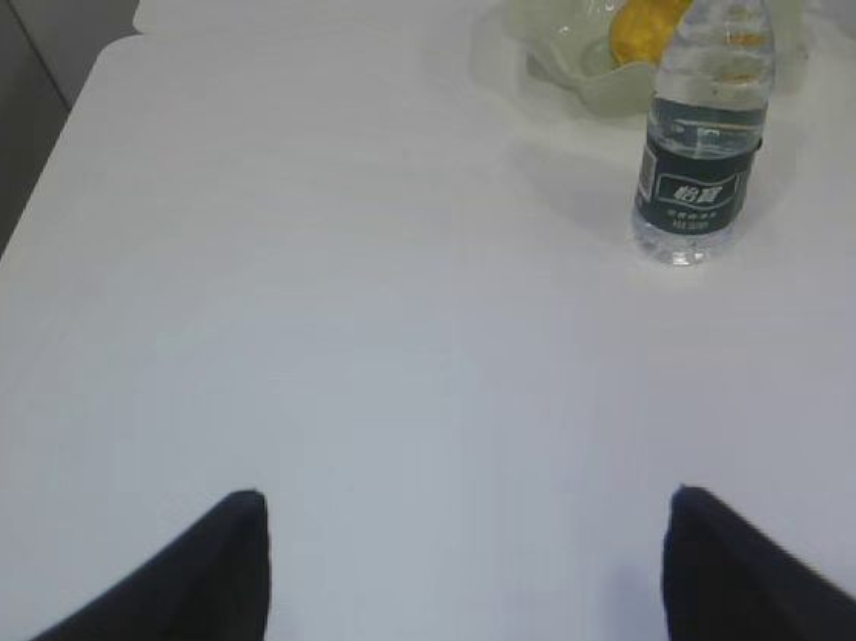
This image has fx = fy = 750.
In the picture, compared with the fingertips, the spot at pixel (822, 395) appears higher.
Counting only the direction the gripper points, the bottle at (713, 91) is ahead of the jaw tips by 274 millimeters.
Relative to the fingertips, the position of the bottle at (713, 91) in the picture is higher.
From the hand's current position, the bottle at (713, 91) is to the right.
